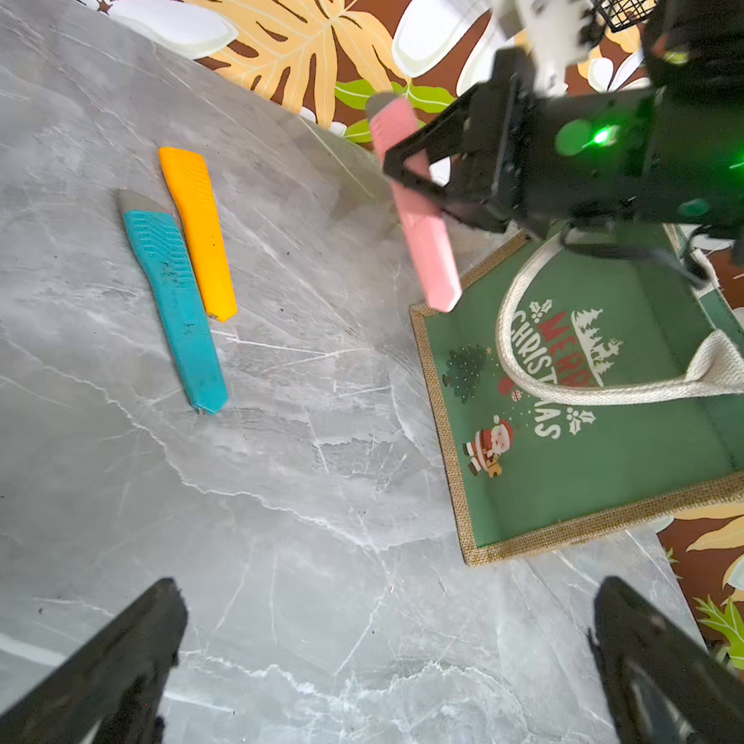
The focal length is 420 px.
[request] how far left-right is the pink plastic art knife @ (416,219) relative to the hand
Measure in cm.
[reply] 1.9 to the right
[request] Is the teal knife @ (174,302) found on the right side of the jaws from the camera's view? Return a boolean.
[reply] false
[request] Hey, is the orange knife @ (201,231) within 15 centimetres of your fingertips right now? Return a boolean.
[reply] false
[request] lateral offset of the boxy tan jute pouch @ (632,451) from the gripper fingers? Measure in cm.
[reply] 16.8 to the right
[request] How far does the hand have to reach forward to get level with the teal knife @ (174,302)? Measure in cm. Number only.
[reply] 20.3
